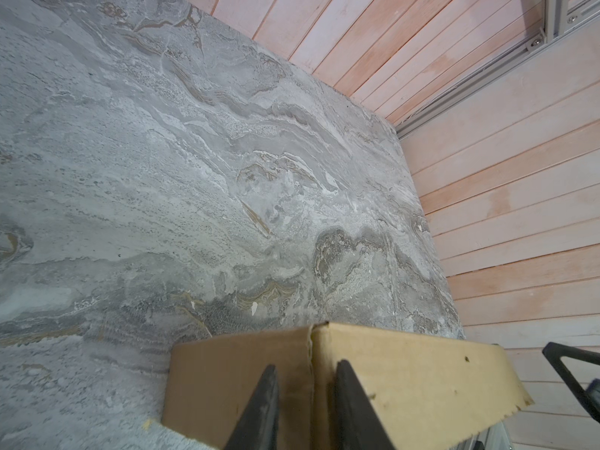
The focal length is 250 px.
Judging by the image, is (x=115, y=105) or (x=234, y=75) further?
(x=234, y=75)

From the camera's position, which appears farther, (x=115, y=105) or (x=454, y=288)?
(x=454, y=288)

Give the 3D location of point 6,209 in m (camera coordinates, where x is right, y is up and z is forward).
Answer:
(-0.188, 0.010, 0.167)

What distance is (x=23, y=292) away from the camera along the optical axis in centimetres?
15.9

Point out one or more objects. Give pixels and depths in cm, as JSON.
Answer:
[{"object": "box", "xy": [402, 374], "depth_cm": 12.3}]

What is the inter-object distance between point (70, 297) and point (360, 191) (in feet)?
1.438

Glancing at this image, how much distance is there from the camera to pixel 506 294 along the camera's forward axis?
0.652 metres

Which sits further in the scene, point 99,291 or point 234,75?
point 234,75

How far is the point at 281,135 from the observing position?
1.250 ft

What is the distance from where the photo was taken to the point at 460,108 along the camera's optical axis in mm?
709

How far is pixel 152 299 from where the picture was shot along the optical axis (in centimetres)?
20.4

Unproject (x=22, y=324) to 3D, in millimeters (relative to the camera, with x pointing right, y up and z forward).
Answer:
(-167, -56, 155)

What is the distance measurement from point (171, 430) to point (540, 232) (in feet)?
2.668

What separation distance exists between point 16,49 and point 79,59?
0.037 meters

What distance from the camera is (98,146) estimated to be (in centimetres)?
21.3

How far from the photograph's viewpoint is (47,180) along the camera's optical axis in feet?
0.606

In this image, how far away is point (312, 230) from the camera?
1.190ft

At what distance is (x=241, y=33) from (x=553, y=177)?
2.418ft
